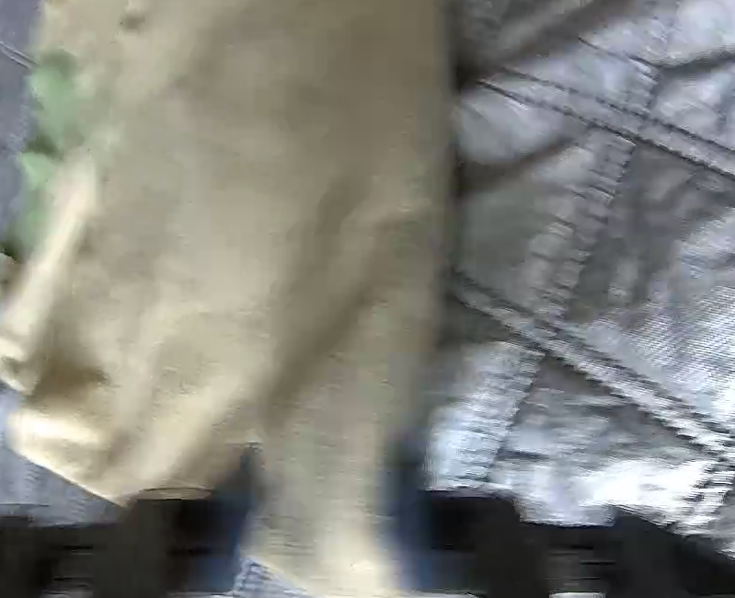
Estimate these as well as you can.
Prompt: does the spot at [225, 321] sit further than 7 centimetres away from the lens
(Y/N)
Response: Y

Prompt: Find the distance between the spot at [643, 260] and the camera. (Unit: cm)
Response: 17.6 centimetres

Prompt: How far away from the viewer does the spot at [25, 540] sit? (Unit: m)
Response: 0.085 metres

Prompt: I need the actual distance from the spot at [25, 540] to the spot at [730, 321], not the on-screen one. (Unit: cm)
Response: 16.2 centimetres

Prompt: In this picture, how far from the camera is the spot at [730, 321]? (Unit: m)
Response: 0.158 metres

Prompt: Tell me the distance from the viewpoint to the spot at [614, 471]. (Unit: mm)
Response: 174 millimetres

